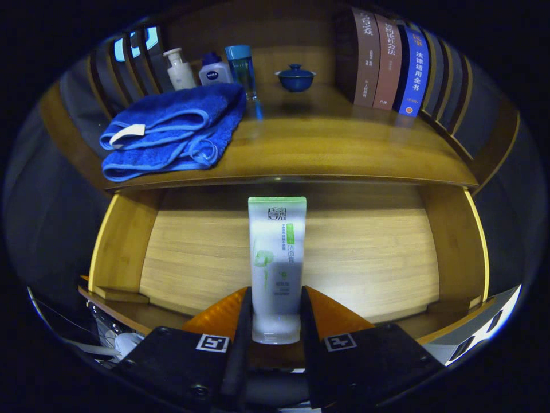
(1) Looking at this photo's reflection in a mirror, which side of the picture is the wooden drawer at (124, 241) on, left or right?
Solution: right
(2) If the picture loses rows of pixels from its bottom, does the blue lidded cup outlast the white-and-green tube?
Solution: yes
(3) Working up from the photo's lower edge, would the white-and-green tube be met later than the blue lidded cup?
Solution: no
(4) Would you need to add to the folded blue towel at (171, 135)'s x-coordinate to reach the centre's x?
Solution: yes
